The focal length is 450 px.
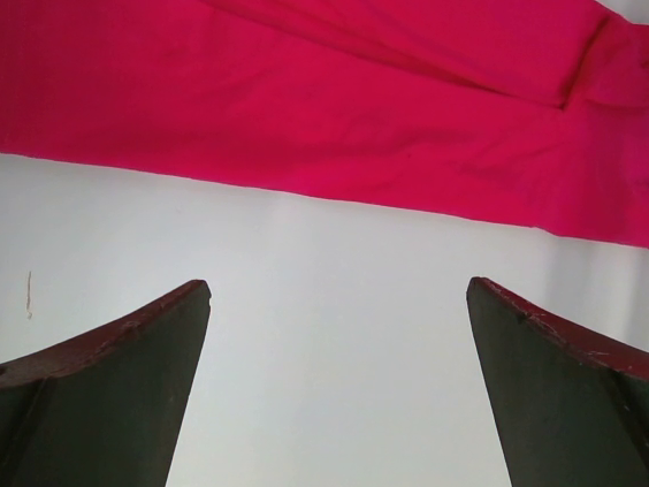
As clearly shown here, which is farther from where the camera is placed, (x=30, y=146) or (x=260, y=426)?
(x=260, y=426)

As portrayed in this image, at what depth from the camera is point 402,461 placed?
37.8cm

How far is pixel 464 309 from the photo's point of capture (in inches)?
15.11

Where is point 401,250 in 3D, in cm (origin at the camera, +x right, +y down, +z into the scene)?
(6.0, 0.5, 34.3)

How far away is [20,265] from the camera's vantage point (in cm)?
22.8

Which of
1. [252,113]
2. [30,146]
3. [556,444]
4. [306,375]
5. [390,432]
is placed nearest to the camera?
[556,444]

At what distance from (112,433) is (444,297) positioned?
318mm

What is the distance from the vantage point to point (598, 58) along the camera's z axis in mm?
412

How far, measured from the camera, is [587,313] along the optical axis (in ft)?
1.58

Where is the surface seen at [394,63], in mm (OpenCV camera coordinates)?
(51, -132, 316)

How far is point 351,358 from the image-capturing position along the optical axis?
1.102ft

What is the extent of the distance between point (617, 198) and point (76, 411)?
1.769 ft

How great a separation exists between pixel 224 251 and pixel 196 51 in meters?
0.12

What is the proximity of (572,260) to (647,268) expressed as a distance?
0.16m

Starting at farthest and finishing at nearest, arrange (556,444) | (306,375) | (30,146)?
(306,375) > (30,146) > (556,444)

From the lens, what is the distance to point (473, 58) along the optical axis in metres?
0.34

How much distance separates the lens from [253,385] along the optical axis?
29.9cm

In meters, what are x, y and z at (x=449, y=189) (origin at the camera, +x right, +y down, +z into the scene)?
(0.101, -0.044, 0.350)

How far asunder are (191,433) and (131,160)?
6.79 inches

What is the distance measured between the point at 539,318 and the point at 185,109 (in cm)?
22.2

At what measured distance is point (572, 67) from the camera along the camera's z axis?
399 millimetres

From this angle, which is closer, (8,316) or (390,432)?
(8,316)

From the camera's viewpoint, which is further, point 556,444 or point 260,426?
point 260,426
